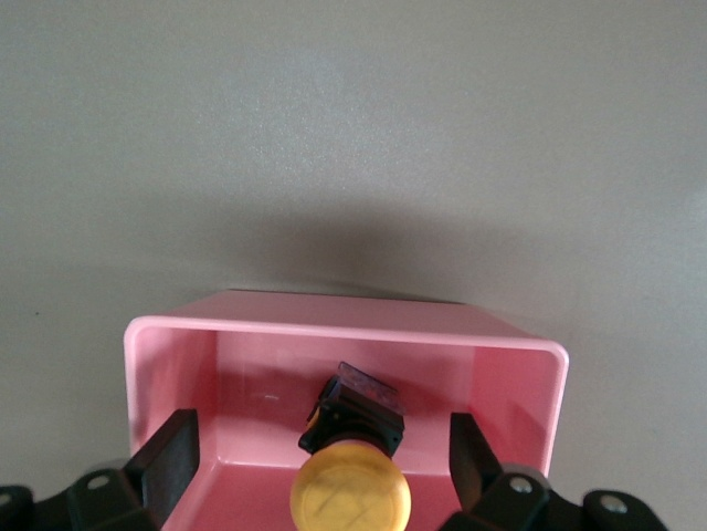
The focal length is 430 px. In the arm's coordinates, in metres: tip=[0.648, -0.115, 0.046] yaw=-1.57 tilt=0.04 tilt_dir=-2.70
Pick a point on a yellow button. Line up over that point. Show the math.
Yellow button: pixel (350, 499)
Where the gripper would land: (328, 423)
Gap right in the image ≈ 0.008 m
Gap up in the image ≈ -0.009 m
Image right, in the arm's axes = (cos(yaw), sin(yaw)) = (cos(-1.57), sin(-1.57)) = (0.001, -1.000)
Image up, in the arm's axes = (-sin(yaw), cos(yaw)) = (1.000, 0.001)
Move = gap right · image right + gap up · image up = 0.008 · (0.001, -1.000) + (-0.009) · (1.000, 0.001) = (-0.009, -0.008) m
Target = tip + move = (0.648, -0.115) + (-0.009, -0.008) = (0.639, -0.123) m
Length of the move = √((-0.009)² + (-0.008)²) = 0.012 m
Lined up before moving (within 0.02 m)? 0.012 < 0.02, so yes
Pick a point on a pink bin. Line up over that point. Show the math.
Pink bin: pixel (166, 342)
Where the gripper would land: (328, 423)
Gap right in the image ≈ -0.058 m
Gap up in the image ≈ 0.034 m
Image right, in the arm's axes = (cos(yaw), sin(yaw)) = (cos(-1.57), sin(-1.57)) = (0.001, -1.000)
Image up, in the arm's axes = (-sin(yaw), cos(yaw)) = (1.000, 0.001)
Move = gap right · image right + gap up · image up = -0.058 · (0.001, -1.000) + 0.034 · (1.000, 0.001) = (0.034, 0.058) m
Target = tip + move = (0.648, -0.115) + (0.034, 0.058) = (0.682, -0.057) m
Length of the move = √(0.034² + 0.058²) = 0.067 m
Lined up before moving (within 0.02 m)? 0.067 ≥ 0.02, so no
